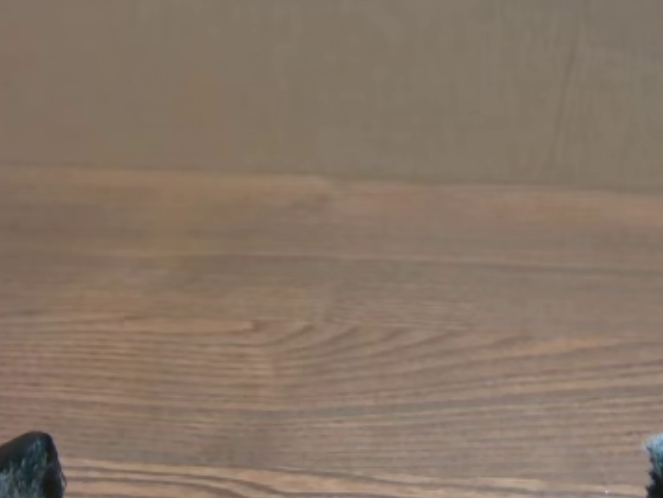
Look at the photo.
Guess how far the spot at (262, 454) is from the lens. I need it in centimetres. 31.0 centimeters
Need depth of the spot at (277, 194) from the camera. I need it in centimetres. 58.8 centimeters
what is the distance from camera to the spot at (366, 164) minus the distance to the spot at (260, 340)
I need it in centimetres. 22.8 centimeters
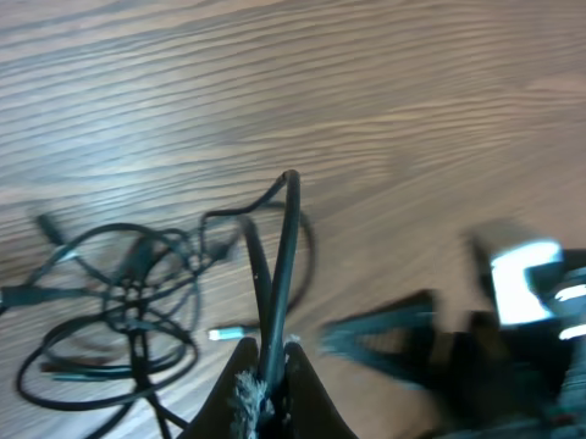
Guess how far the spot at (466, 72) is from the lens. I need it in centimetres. 49.9 centimeters
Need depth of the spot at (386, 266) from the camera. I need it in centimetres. 42.9 centimeters
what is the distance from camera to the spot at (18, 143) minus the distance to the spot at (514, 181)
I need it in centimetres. -29.1 centimeters
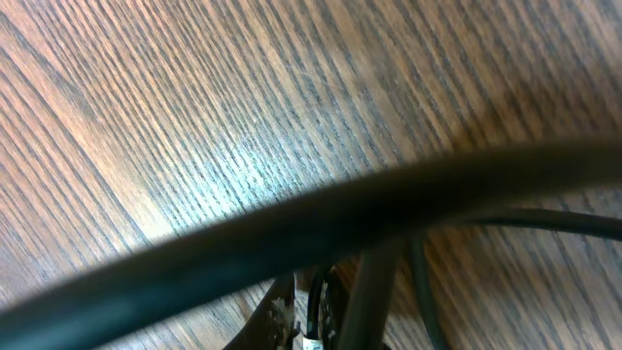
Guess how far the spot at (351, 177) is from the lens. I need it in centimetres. 8.6 centimeters
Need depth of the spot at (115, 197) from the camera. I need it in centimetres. 11.6 centimeters
